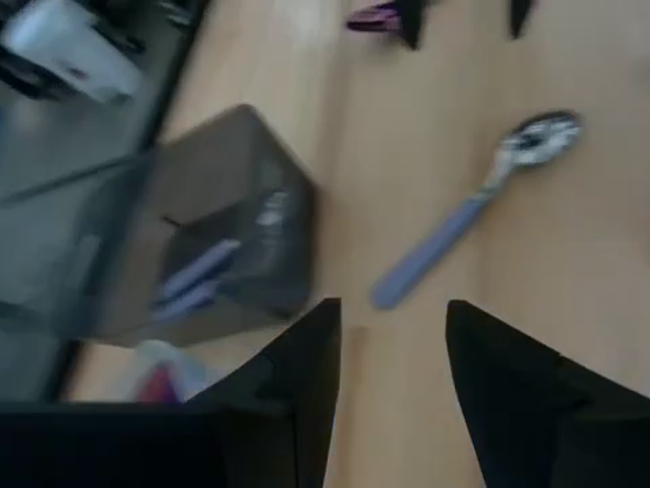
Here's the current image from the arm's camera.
Can you tell how far pixel (270, 171) is from the camera? (Unit: metres)
0.30 metres.
Can you tell how far pixel (15, 227) is from the camera? (Unit: metres)
3.01 metres.
Can you tell how far pixel (136, 41) is from the camera? (Unit: metres)
3.34 metres.
